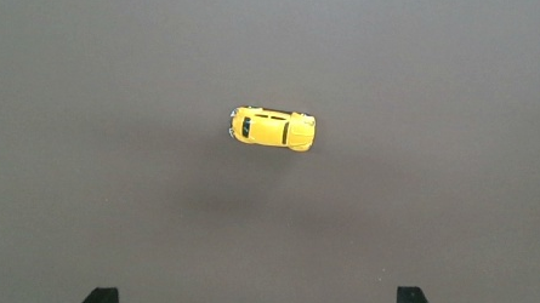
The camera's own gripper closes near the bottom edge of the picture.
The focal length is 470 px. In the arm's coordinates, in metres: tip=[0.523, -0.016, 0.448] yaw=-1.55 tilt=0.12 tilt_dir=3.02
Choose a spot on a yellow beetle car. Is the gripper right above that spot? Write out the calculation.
Yellow beetle car: pixel (262, 126)
Spot straight below the gripper: (286, 91)
Error right in the picture ≈ -0.031 m
Error up in the picture ≈ -0.038 m
Picture right, in the arm's axes = (cos(yaw), sin(yaw)) = (cos(-1.55), sin(-1.55)) = (0.021, -1.000)
Picture up, in the arm's axes = (-sin(yaw), cos(yaw)) = (1.000, 0.021)
Move = error right × picture right + error up × picture up = -0.031 × (0.021, -1.000) + (-0.038) × (1.000, 0.021) = (-0.039, 0.030) m
Target = tip + move = (0.523, -0.016) + (-0.039, 0.030) = (0.484, 0.014) m
Length of the move = √((-0.039)² + 0.030²) = 0.049 m
Lined up (within 0.02 m)? 0.049 ≥ 0.02, so no
